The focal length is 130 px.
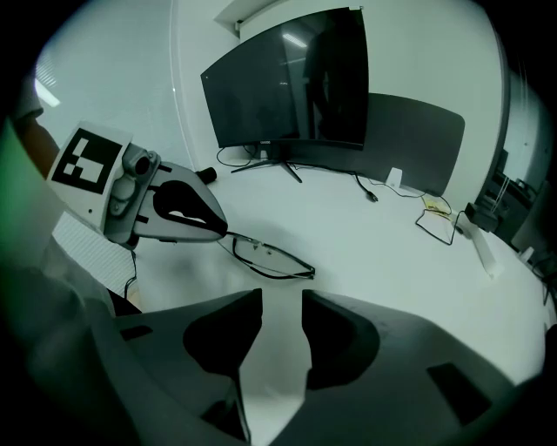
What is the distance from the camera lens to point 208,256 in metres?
0.20

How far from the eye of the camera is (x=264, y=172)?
48.6 centimetres

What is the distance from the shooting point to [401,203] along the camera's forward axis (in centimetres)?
26.2

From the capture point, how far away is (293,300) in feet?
0.44

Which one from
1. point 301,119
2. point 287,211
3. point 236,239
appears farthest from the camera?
point 301,119

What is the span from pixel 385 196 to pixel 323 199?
0.587ft

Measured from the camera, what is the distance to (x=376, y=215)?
0.23 meters

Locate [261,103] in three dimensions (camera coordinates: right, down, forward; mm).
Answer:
(-61, -386, 332)

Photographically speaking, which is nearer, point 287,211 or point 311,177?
point 287,211

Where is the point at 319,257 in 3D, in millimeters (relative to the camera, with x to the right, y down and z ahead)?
(54, 46, 176)

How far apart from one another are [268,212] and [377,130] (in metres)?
0.38

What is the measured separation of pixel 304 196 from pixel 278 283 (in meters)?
0.22

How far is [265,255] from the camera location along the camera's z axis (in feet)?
0.62

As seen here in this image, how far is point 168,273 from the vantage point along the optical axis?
6.78 inches

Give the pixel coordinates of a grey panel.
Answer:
(413, 139)

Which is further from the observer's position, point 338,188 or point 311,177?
point 311,177

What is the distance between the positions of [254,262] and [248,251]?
0.082 feet

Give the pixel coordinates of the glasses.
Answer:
(271,260)

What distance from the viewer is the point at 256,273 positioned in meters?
0.17
